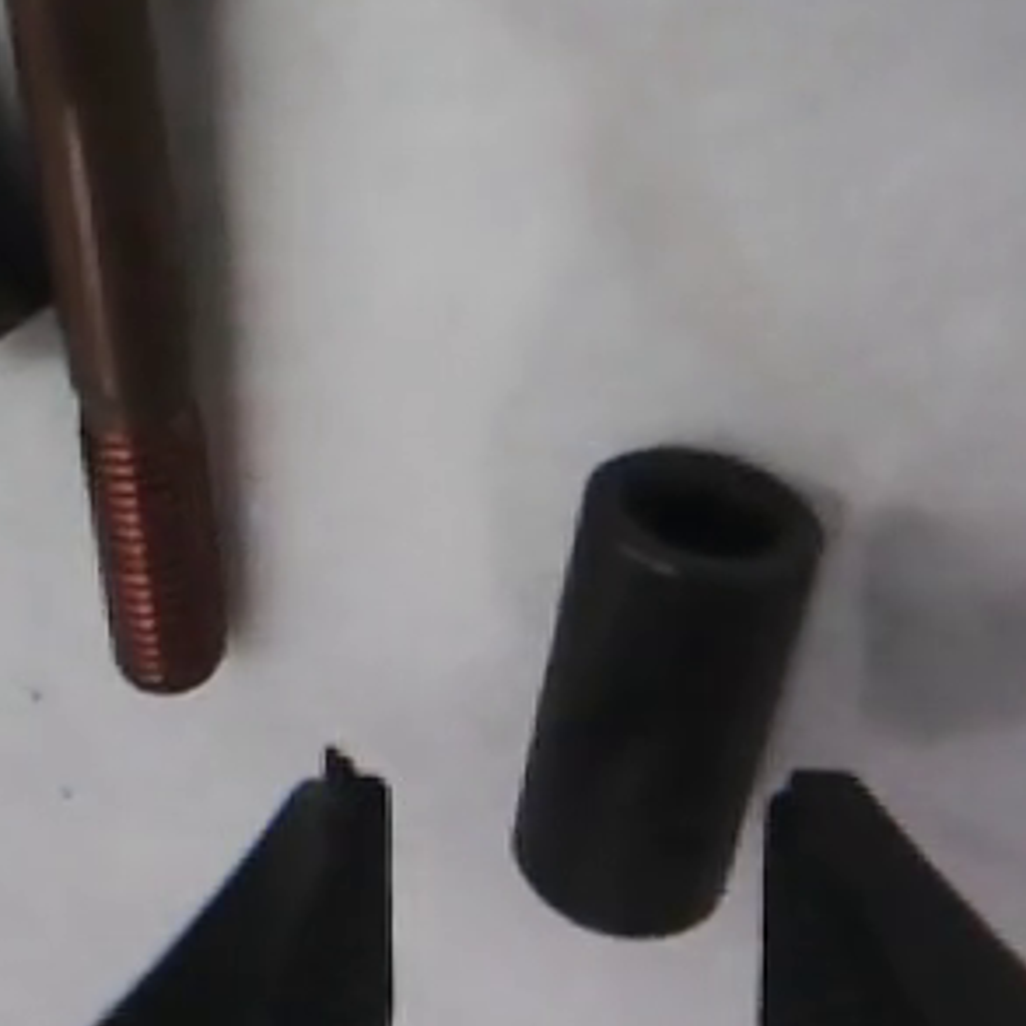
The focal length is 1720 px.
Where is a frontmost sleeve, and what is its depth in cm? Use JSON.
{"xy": [660, 691], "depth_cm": 12.6}
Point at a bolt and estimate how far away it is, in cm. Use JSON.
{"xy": [99, 232], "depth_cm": 13.3}
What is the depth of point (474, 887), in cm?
15.8
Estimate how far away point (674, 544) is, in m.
0.126
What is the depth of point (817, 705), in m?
0.142
